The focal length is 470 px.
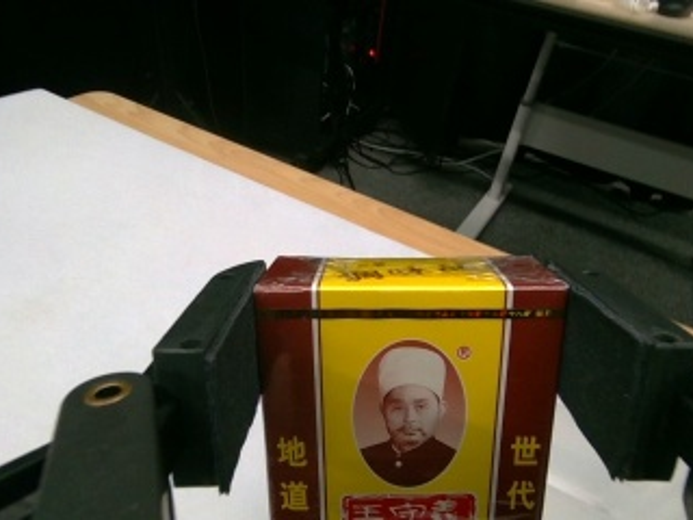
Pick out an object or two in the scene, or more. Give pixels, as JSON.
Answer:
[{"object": "small red-and-yellow printed cardboard box", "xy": [410, 380]}]

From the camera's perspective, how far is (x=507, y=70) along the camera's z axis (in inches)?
71.47

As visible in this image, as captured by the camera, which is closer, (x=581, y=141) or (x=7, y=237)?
(x=7, y=237)

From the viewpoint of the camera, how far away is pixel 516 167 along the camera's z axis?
6.571 ft

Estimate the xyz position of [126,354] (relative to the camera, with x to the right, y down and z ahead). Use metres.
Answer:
(-0.131, 0.056, 0.286)

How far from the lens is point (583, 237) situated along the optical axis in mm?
1673

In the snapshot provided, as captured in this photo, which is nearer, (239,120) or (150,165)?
(150,165)

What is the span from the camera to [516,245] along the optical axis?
1587 millimetres

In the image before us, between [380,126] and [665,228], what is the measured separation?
4.107ft

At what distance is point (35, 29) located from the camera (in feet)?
3.50

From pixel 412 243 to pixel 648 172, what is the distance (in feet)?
4.67

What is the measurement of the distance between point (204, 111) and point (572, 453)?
5.010 feet

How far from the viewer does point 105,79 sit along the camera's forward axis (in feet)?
4.12

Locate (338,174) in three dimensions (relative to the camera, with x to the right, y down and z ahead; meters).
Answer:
(-0.026, -0.326, 1.799)

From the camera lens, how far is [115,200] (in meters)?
0.40

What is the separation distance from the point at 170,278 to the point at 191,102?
132.8cm

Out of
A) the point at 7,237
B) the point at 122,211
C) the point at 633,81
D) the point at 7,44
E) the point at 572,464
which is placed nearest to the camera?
the point at 572,464

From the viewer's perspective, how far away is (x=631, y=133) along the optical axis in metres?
1.45
